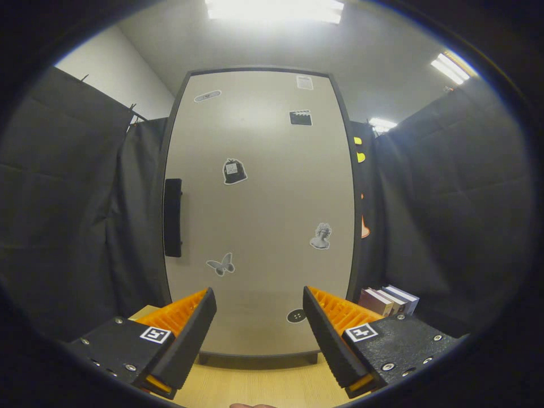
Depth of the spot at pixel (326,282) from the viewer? 29.6 centimeters
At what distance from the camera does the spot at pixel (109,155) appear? 78.1 centimeters
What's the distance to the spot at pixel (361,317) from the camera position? 8.3 centimeters
